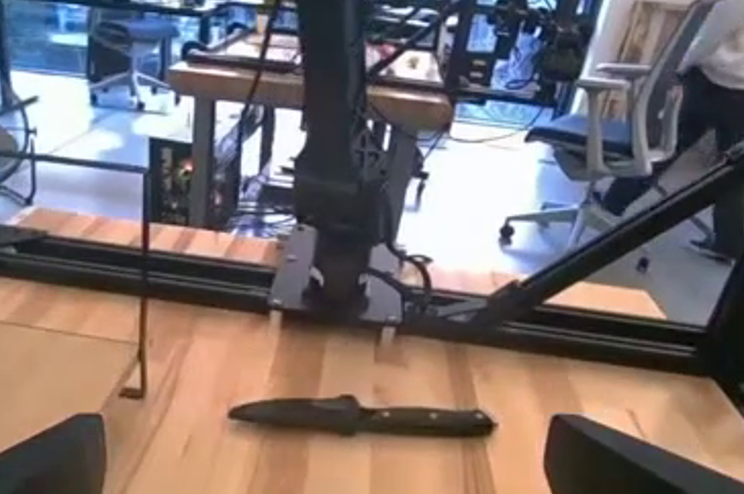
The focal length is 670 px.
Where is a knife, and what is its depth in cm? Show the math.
Position in the image: (366, 419)
Opposite edges: (229, 411), (491, 418)
Size in the image = sqrt((491 - 229)^2 + (418 - 411)^2) = 262 px
True size: about 20.1 cm
Depth = focal length * true size / size in the image = 670 * 20.1 / 262 = 51.4 cm
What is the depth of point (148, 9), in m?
3.42
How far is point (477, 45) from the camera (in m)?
2.10
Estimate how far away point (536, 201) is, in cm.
341.4
